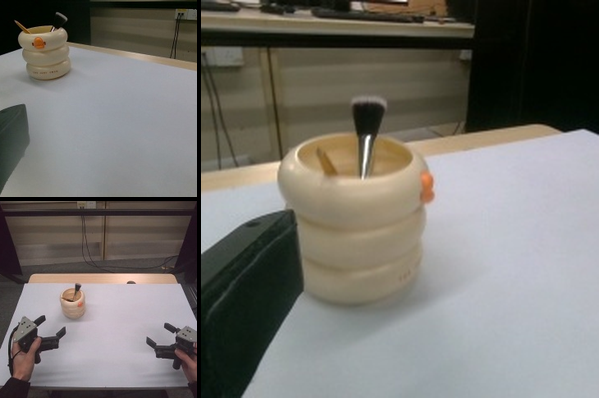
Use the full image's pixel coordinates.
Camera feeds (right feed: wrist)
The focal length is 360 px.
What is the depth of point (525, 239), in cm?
35.1
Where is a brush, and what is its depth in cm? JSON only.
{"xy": [366, 131], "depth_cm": 26.7}
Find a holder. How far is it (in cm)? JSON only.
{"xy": [354, 219], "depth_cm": 21.7}
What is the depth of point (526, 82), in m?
1.541
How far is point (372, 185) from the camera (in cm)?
21.8
